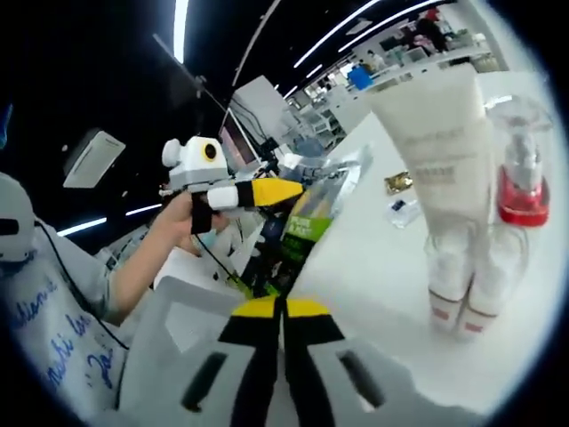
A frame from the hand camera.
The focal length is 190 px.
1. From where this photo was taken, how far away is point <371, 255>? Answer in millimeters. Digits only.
230
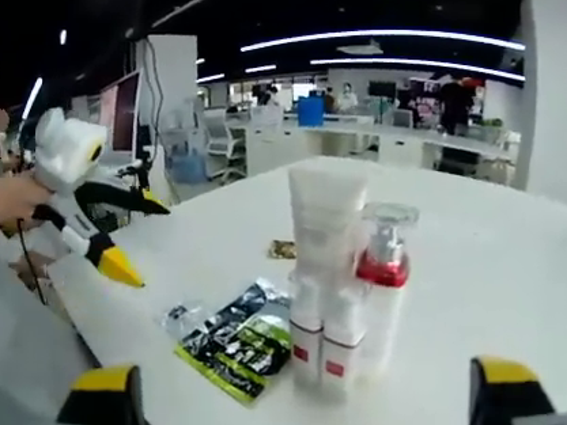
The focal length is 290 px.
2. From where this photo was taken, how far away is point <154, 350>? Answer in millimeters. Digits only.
267
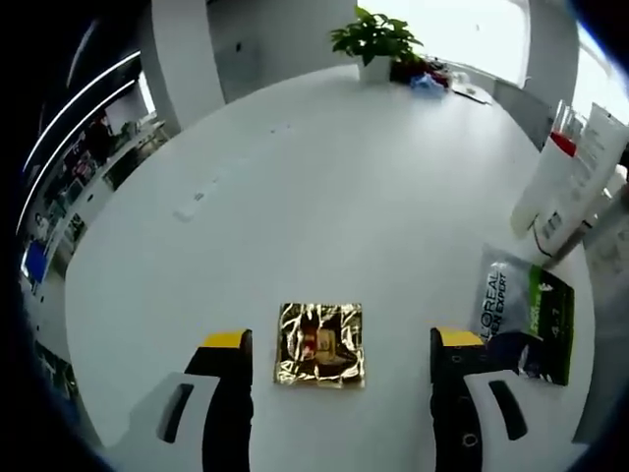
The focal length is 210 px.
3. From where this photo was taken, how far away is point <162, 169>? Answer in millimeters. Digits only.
354
